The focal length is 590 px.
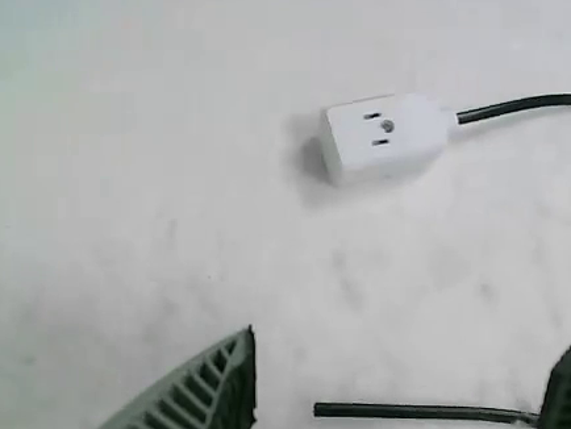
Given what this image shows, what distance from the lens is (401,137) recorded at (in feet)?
0.819

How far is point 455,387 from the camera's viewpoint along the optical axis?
8.85 inches

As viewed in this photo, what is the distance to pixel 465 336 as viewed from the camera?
0.765 ft

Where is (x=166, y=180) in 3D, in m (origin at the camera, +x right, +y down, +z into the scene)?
(-0.051, -0.014, 0.257)

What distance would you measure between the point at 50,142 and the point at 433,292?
0.176 metres

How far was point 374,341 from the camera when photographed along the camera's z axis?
23.1 centimetres

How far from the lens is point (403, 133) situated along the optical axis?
0.250m

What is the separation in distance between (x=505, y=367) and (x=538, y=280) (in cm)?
4.0

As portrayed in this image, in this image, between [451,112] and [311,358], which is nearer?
[311,358]

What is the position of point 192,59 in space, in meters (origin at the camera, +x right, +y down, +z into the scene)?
(-0.044, -0.073, 0.284)

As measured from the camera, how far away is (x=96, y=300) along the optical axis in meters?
0.233

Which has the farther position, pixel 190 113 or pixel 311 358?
pixel 190 113

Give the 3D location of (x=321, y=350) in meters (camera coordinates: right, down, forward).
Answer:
(0.014, 0.053, 0.229)

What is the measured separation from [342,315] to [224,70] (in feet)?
0.421

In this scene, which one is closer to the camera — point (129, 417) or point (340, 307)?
point (129, 417)

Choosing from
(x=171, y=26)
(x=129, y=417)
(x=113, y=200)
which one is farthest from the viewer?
(x=171, y=26)

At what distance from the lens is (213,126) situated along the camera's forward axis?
26.9 cm

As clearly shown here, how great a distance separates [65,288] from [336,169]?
0.120 meters

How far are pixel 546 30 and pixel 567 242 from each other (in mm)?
114

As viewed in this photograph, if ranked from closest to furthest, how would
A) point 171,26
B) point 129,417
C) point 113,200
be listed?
point 129,417
point 113,200
point 171,26

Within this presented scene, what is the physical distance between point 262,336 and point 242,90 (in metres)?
0.116

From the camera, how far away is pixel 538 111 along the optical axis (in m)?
0.279

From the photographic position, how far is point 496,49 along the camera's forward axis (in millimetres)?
294
